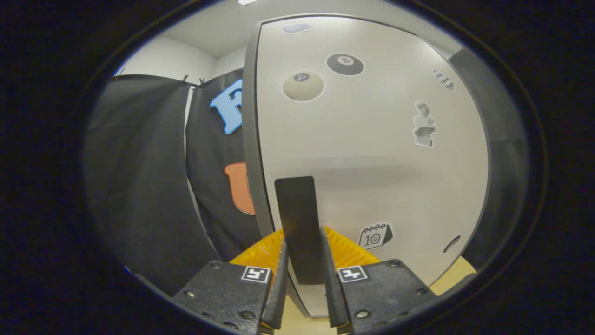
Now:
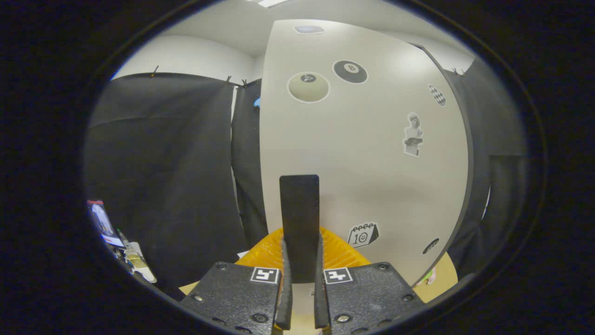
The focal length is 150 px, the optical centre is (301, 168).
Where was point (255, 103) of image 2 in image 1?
[212, 103]
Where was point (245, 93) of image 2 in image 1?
[202, 93]
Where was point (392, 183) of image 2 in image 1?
[405, 181]
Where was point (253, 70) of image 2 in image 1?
[214, 69]
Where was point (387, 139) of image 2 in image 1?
[393, 123]
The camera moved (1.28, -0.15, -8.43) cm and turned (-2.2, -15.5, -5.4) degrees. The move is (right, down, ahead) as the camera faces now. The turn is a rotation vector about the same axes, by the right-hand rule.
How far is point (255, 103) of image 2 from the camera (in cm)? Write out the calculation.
In image 1: (212, 103)
Lens distortion: too large to triangulate
Estimated depth ≈ 97.6 cm
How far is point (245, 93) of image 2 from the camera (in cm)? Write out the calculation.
In image 1: (202, 93)
Lens distortion: too large to triangulate
Estimated depth ≈ 96.7 cm
